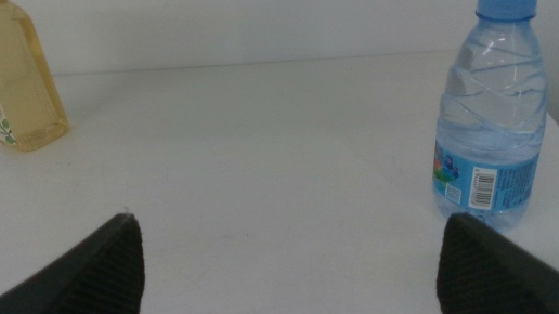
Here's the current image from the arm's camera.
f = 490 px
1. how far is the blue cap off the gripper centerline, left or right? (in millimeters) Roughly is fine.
right by 126mm
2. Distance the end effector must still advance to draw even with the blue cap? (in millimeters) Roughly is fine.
177mm
